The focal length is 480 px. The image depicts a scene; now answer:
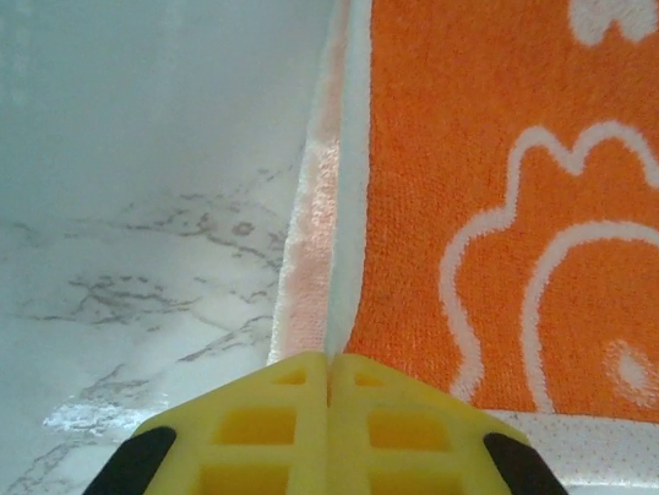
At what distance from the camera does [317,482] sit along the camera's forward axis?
2.22 inches

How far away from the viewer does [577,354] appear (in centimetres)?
15.6

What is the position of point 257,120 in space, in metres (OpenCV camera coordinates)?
(-0.020, -0.036, 0.133)

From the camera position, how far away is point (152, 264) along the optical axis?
131 mm

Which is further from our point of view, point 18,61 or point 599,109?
point 599,109

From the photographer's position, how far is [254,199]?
13.6 centimetres

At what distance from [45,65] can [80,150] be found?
0.022 meters

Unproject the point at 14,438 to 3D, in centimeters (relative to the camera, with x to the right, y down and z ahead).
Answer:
(-8.4, 5.1, 12.8)

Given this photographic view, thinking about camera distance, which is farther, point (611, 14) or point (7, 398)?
point (611, 14)

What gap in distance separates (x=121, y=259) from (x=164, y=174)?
0.026 m

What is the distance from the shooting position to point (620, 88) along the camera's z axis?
159 millimetres

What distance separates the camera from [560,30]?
151mm

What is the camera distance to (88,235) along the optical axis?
125 mm

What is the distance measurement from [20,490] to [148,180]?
91 mm

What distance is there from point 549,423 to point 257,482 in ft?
0.393

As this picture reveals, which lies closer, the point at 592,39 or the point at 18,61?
the point at 18,61

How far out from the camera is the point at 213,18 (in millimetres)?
125

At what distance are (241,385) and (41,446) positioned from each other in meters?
0.088

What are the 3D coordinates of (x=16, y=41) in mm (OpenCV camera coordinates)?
(-76, -50, 113)

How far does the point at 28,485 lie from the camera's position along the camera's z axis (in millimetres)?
131

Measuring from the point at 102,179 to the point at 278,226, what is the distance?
0.160 ft
